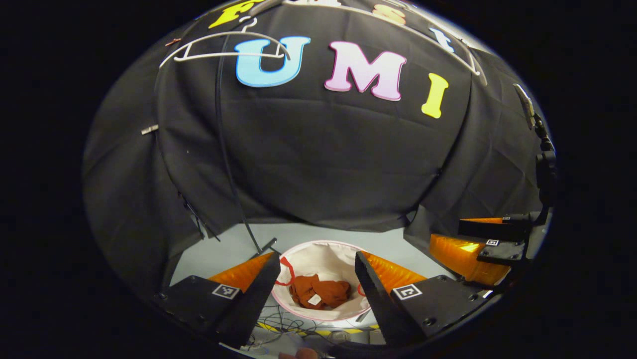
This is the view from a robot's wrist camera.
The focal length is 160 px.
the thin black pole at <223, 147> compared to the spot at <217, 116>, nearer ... spot at <217, 116>
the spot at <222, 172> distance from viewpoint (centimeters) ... 78.1
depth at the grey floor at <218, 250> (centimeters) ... 91.8
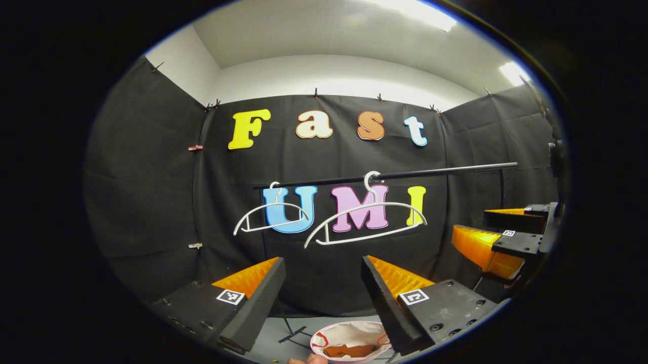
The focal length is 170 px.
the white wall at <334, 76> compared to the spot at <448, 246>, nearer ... spot at <448, 246>
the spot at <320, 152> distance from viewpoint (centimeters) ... 99.6
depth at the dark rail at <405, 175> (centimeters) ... 37.0
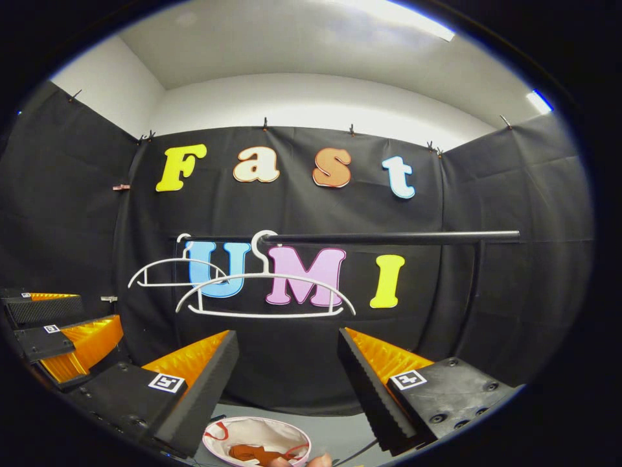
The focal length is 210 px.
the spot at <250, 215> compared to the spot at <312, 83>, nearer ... spot at <250, 215>
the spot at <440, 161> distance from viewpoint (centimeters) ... 122.1
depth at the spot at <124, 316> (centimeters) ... 71.6
